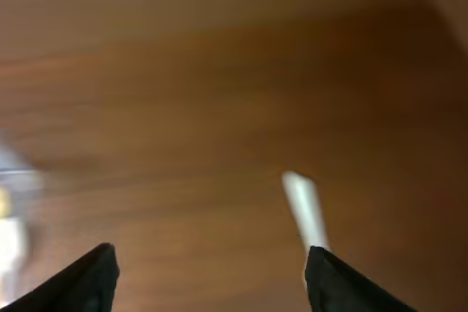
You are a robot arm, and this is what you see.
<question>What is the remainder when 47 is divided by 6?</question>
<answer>5</answer>
<question>Could you estimate how far the point at column 304, row 208 is from the fingertips of the gripper?</question>
<answer>approximately 28.3 cm</answer>
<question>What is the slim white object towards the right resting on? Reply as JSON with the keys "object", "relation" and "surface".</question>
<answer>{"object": "slim white object", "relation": "on", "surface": "brown tabletop"}</answer>
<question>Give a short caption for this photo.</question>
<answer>Blurry gripper view of a brown tabletop</answer>
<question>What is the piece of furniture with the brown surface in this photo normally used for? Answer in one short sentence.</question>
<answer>It is normally used for putting things on, such as for eating or working.</answer>
